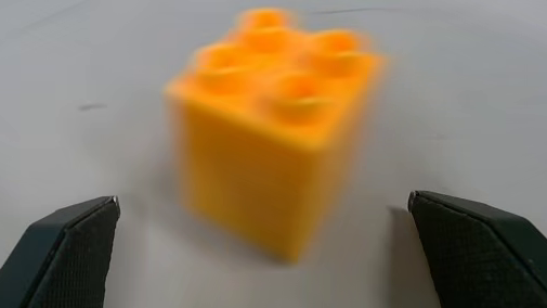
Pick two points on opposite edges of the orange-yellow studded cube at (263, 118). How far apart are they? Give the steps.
Physical span ~ 4.5 cm
Opposite edges: (213, 220), (306, 33)
Span in pixels = sqrt((306 - 213)**2 + (220 - 33)**2) = 209 px
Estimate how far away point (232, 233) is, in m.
0.100
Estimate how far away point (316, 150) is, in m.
0.072
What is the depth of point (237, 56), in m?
0.082
